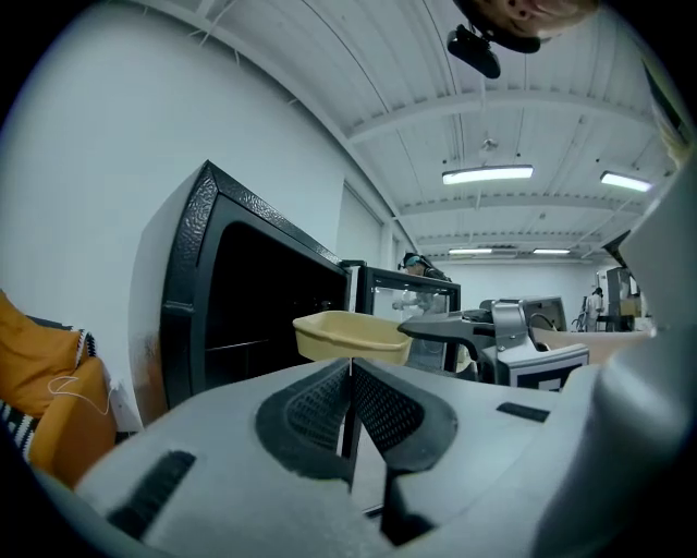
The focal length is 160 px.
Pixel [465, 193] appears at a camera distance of 92.3 inches.
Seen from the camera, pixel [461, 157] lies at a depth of 64.7 inches.
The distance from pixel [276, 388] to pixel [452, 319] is 6.6 inches.
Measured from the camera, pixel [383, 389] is 2.9 inches away.
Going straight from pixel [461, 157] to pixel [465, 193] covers 35.3 inches.
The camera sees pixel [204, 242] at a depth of 3.6 inches.
